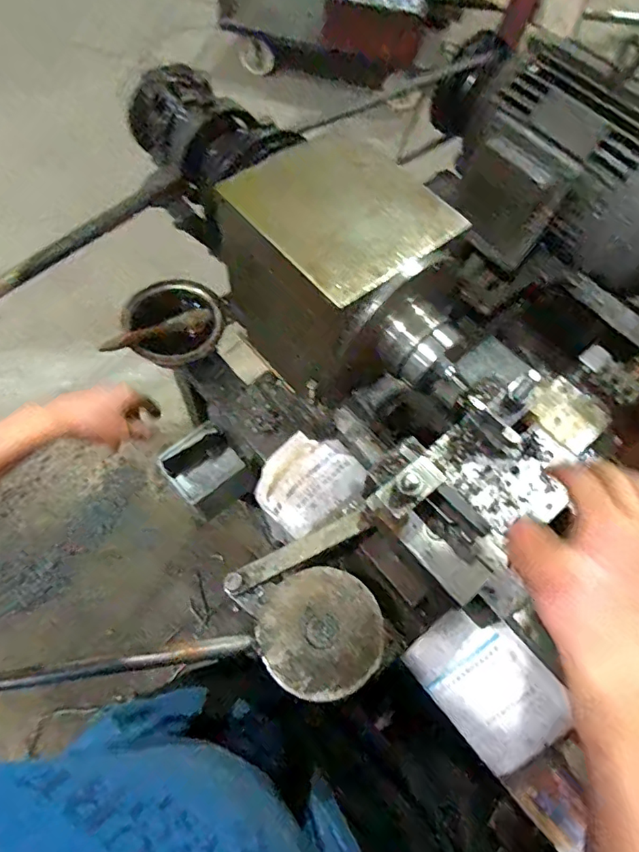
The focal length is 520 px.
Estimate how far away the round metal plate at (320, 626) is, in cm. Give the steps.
Edges: (320, 566), (320, 702)
Physical size parallel to the image plane ≈ 10.9 cm
Apparent size = 702 − 566 = 136 px
Depth = focal length × physical size / apparent size = 520 × 10.9 / 136 = 41.7 cm
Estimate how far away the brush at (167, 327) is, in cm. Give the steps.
Edges: (101, 345), (212, 320)
Physical size parallel to the image plane ≈ 15.0 cm
Apparent size = √((212 − 101)² + (345 − 320)²) = 114 px
Depth = focal length × physical size / apparent size = 520 × 15.0 / 114 = 68.4 cm
